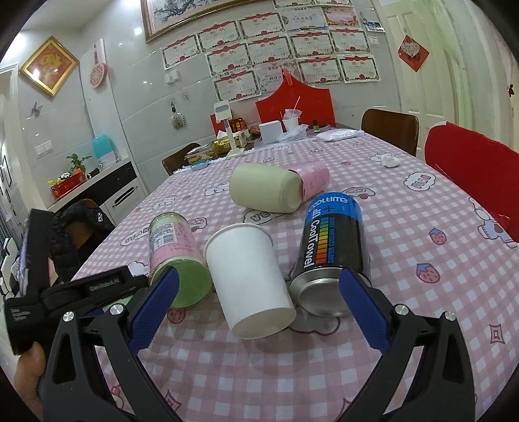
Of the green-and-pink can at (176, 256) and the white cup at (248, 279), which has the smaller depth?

The white cup

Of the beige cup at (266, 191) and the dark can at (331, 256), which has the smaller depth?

The dark can

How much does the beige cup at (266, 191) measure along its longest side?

Roughly 11.6 centimeters

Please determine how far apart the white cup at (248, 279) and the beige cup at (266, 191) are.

Roughly 16.7 centimeters

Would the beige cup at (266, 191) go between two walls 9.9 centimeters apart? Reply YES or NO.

YES

